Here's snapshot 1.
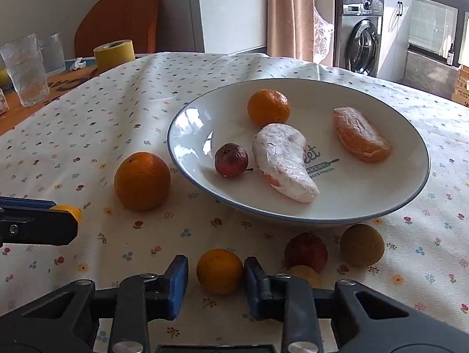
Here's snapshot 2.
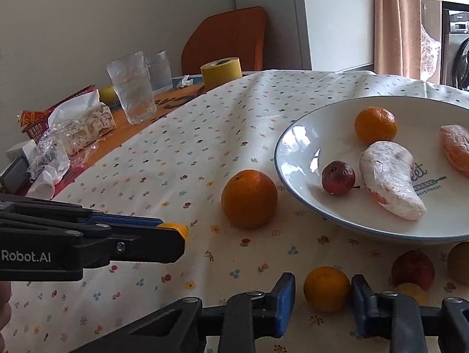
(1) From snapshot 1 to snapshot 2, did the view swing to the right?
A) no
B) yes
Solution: A
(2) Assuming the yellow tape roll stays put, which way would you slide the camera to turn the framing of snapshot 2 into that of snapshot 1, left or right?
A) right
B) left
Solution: A
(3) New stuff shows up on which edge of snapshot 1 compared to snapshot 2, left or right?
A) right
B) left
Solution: A
